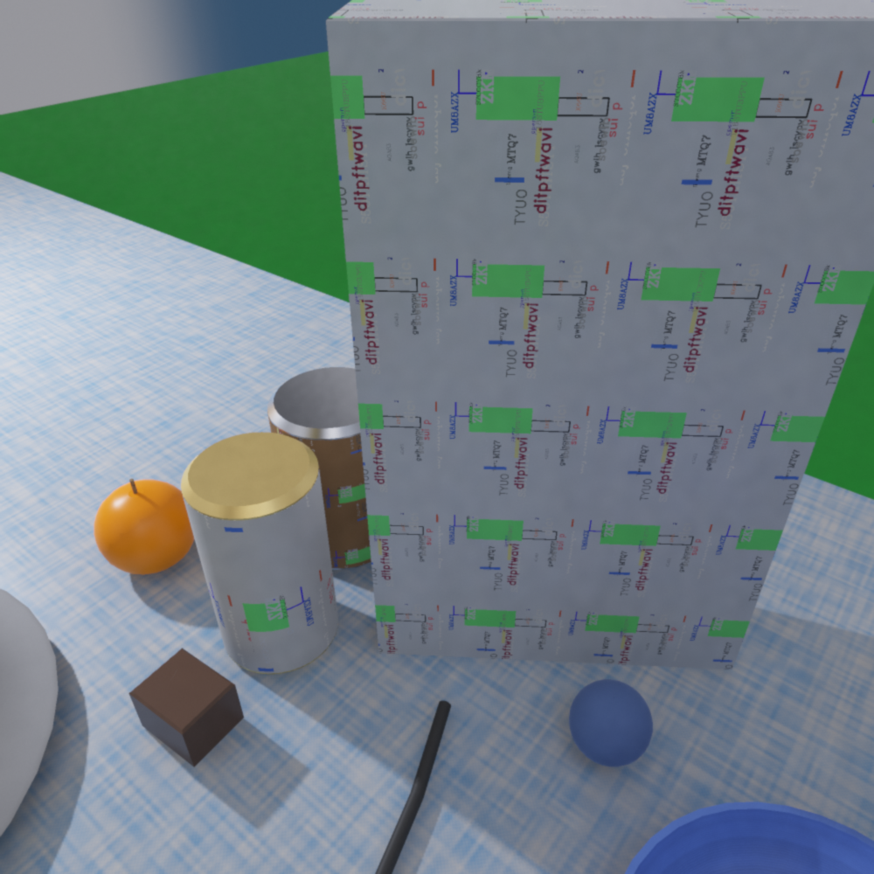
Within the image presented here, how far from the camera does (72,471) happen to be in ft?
1.818

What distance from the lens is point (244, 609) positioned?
1.224ft

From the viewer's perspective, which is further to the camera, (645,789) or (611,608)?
(611,608)

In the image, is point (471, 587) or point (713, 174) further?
point (471, 587)

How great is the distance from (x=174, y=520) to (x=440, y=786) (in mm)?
218

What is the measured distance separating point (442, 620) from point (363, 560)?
0.086 meters

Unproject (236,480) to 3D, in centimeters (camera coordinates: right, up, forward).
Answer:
(-9.5, -2.1, 35.2)

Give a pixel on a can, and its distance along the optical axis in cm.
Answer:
(264, 549), 35.0 cm

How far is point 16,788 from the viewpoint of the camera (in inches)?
13.40

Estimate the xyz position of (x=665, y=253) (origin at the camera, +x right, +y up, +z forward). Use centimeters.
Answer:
(8.4, 6.7, 27.1)

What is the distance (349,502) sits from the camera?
435 mm

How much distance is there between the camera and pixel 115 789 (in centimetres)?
35.6

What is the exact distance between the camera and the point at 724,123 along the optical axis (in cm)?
24.4

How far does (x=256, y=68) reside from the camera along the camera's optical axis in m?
5.161

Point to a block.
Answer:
(187, 706)

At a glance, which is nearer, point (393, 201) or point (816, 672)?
point (393, 201)

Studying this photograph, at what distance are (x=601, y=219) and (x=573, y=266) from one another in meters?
0.020

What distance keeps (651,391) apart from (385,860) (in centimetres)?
23.2

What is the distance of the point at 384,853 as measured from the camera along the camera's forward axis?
0.326m
